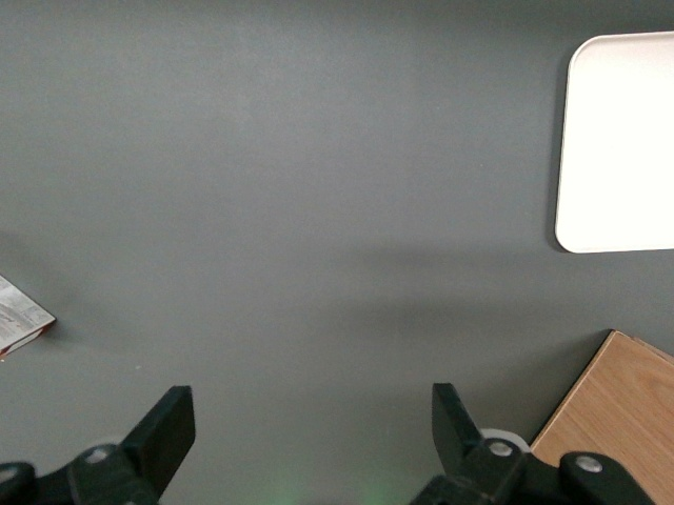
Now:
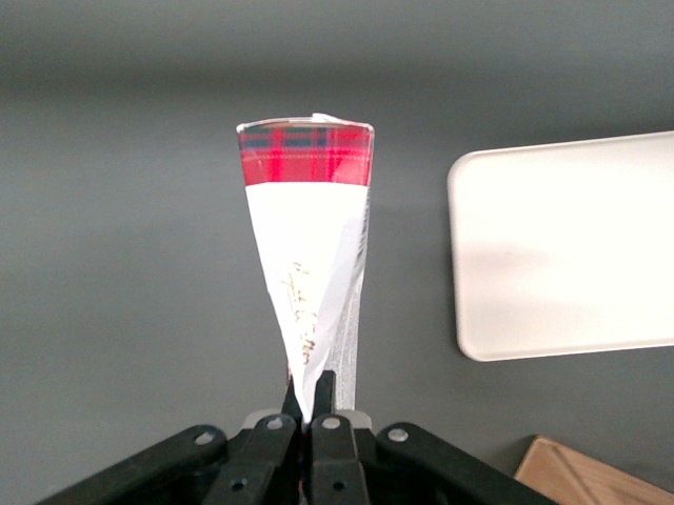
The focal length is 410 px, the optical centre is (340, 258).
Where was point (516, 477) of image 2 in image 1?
[590, 367]
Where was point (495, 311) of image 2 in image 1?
[593, 205]
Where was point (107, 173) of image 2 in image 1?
[220, 38]
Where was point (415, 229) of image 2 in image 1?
[527, 117]
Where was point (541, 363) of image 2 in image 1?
[629, 259]
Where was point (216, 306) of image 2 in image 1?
[320, 187]
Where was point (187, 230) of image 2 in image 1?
[299, 106]
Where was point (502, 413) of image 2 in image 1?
[585, 307]
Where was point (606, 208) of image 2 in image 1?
out of view
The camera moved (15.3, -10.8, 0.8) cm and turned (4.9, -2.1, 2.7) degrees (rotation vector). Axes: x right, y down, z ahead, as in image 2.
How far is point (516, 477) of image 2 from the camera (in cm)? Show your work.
Same point in image 1: (590, 367)
Lens distortion: small
Corrected for the turn = (590, 367) rotated by (-4.9, 2.1, -2.7) degrees = (624, 396)
Shift in x = 624 - 516 = 108 px
Pixels from centre = 624 - 340 = 284 px
Depth = (focal length · move right - pixels from centre · move ahead) / shift = (410 · 15.3 - 284 · 0.8) / 108 = (6273 - 227.2) / 108 = 6045.8 / 108 = 56.0 cm
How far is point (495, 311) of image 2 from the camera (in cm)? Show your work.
Same point in image 1: (593, 205)
Lens distortion: small
Corrected for the turn = (593, 205) rotated by (-4.9, 2.1, -2.7) degrees = (610, 227)
Shift in x = 610 - 495 = 115 px
Pixels from centre = 610 - 340 = 270 px
Depth = (focal length · move right - pixels from centre · move ahead) / shift = (410 · 15.3 - 270 · 0.8) / 115 = (6273 - 216) / 115 = 6057 / 115 = 52.7 cm
